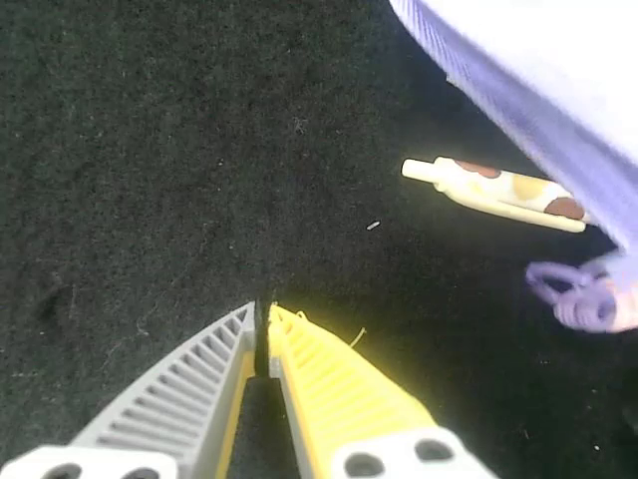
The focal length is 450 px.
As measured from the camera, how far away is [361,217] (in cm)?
15.0

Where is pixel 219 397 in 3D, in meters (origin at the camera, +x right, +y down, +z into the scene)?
(-0.018, 0.033, 0.093)

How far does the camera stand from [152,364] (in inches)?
5.55

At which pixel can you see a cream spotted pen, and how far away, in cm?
(493, 191), 14.7 cm

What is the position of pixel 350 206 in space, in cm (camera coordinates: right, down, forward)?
(1.4, -0.9, 15.0)

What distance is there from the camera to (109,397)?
139 millimetres

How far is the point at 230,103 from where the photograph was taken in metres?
0.15

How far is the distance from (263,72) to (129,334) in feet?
0.32

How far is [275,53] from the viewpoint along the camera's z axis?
0.16 meters

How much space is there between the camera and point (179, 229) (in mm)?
148

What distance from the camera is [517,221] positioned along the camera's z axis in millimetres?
151

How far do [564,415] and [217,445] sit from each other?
0.11 meters

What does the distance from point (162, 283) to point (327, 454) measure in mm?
87

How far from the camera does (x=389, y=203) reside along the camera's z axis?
0.494ft

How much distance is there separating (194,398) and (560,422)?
0.384 ft
